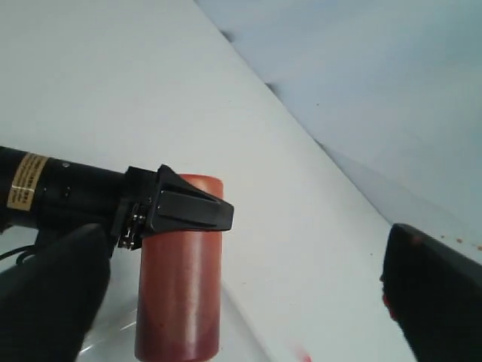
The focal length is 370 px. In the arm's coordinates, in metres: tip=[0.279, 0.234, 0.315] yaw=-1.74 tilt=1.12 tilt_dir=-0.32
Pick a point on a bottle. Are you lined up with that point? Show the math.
Bottle: at (179, 286)
Going straight down, the gripper lands: below the image
Offset right in the image: about 0.007 m
Offset up in the image: about 0.072 m
Image right, in the arm's axes = (cos(yaw), sin(yaw)) = (cos(-1.74), sin(-1.74)) = (-0.168, -0.986)
Image up, in the arm's axes = (-sin(yaw), cos(yaw)) = (0.986, -0.168)
Move = offset right * image right + offset up * image up = 0.007 * (-0.168, -0.986) + 0.072 * (0.986, -0.168) = (0.070, -0.019) m
Target = tip + move = (0.279, 0.234) + (0.070, -0.019) = (0.349, 0.215) m
Distance to move = sqrt(0.070^2 + (-0.019)^2) = 0.073 m
Lined up (within 0.02 m)? 0.073 >= 0.02, so no
